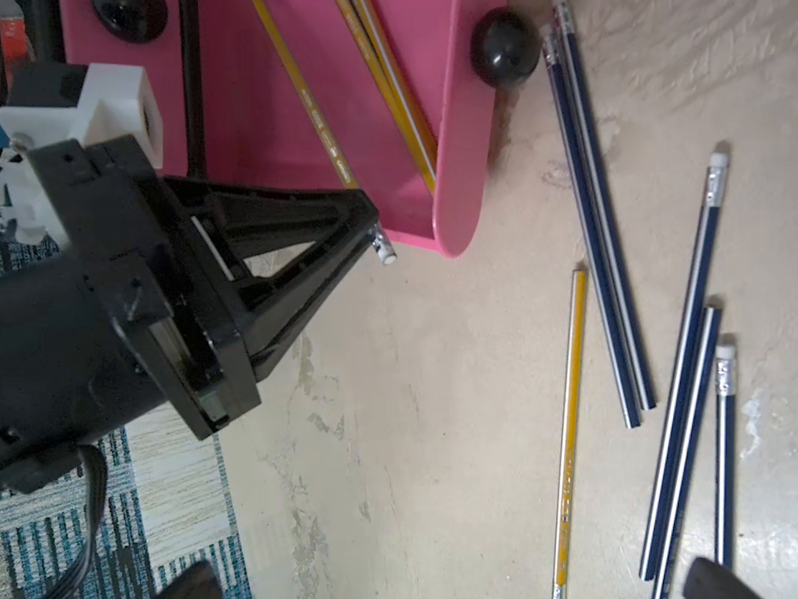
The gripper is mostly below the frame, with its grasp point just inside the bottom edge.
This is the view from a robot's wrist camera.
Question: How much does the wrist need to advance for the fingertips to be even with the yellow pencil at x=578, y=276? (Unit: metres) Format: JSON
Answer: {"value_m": 0.170}

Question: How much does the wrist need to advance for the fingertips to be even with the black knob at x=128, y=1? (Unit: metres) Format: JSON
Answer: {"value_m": 0.195}

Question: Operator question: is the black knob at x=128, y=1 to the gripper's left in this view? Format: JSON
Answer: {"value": true}

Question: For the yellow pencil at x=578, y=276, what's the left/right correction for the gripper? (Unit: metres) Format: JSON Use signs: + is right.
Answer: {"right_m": 0.063}

